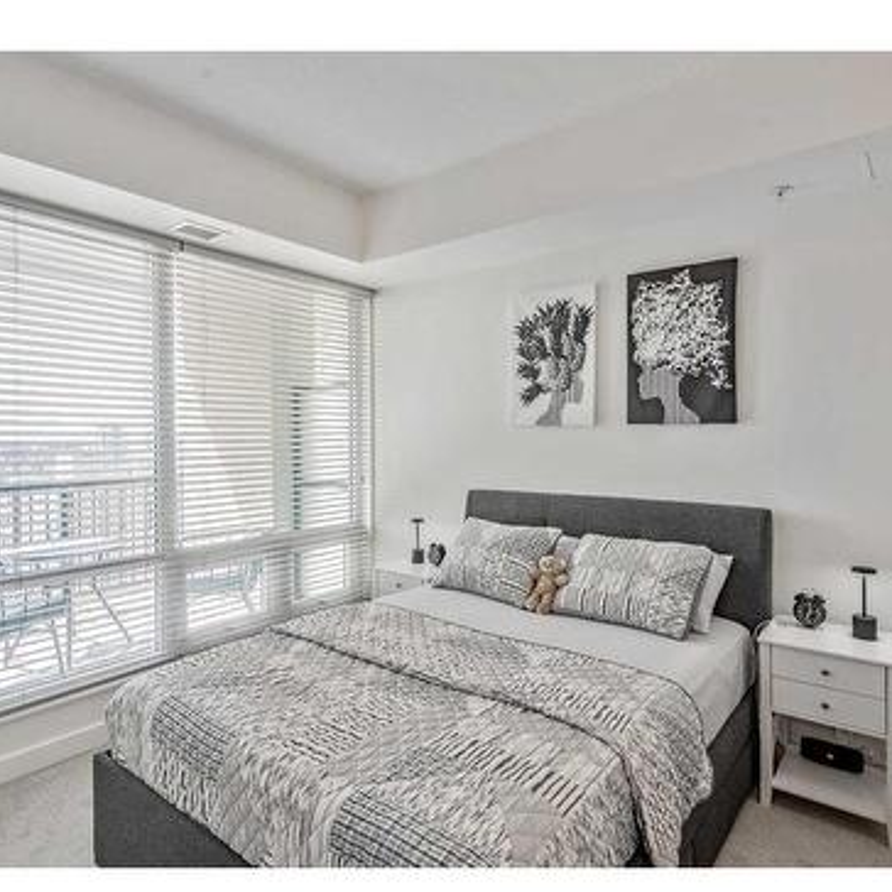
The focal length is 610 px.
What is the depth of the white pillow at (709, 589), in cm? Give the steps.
Edge pixels: (725, 553), (696, 633)
Actual size ≈ 34.1 cm
Size in the image = √((725 - 696)² + (633 - 553)²) = 85 px
Depth = focal length · actual size / size in the image = 610 · 34.1 / 85 = 244.7 cm
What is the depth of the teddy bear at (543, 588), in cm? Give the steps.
Edge pixels: (559, 557), (532, 612)
Actual size ≈ 26.9 cm
Size in the image = √((559 - 532)² + (612 - 557)²) = 61 px
Depth = focal length · actual size / size in the image = 610 · 26.9 / 61 = 269.0 cm
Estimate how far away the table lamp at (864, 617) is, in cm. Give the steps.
Edge pixels: (864, 565), (864, 641)
Actual size ≈ 27.5 cm
Size in the image = 641 - 565 = 76 px
Depth = focal length · actual size / size in the image = 610 · 27.5 / 76 = 220.7 cm
